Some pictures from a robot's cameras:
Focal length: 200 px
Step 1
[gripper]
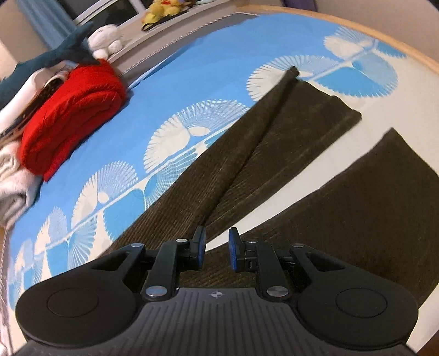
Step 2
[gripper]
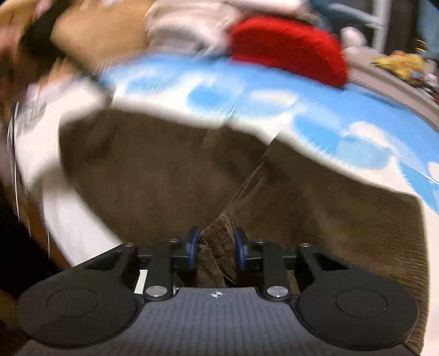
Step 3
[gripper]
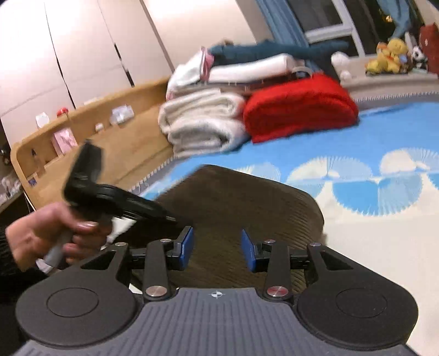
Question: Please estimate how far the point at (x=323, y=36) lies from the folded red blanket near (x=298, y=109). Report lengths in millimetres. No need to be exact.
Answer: It comes to 1555 millimetres.

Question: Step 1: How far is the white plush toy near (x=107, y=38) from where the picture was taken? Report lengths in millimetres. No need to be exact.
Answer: Somewhere near 849 millimetres.

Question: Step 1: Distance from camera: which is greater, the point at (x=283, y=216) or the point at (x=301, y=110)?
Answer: The point at (x=301, y=110).

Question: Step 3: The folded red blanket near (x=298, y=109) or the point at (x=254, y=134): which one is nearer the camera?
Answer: The folded red blanket near (x=298, y=109) is the nearer one.

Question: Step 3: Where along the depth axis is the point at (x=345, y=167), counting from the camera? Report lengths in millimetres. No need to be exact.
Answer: Close to 538 millimetres.

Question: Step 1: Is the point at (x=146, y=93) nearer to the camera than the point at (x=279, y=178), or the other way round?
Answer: The nearer one is the point at (x=279, y=178).

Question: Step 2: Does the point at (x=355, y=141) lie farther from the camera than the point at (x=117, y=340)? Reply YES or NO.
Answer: YES

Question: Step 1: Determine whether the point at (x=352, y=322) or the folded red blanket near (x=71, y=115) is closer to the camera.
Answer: The nearer one is the point at (x=352, y=322).

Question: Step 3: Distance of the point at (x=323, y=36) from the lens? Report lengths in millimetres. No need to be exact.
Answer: Looks like 1512 millimetres.

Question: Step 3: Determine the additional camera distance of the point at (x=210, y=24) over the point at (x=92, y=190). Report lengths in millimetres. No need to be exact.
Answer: The point at (x=210, y=24) sits 993 millimetres further back.

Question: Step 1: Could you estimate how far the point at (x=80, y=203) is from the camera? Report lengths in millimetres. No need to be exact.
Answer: Its depth is about 509 millimetres.

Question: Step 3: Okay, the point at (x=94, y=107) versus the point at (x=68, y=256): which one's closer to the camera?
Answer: Closer: the point at (x=68, y=256)

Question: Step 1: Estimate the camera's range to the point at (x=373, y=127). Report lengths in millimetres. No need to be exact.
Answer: It's roughly 285 millimetres from the lens.

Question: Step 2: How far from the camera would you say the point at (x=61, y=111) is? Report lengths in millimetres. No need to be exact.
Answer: 508 millimetres, roughly.

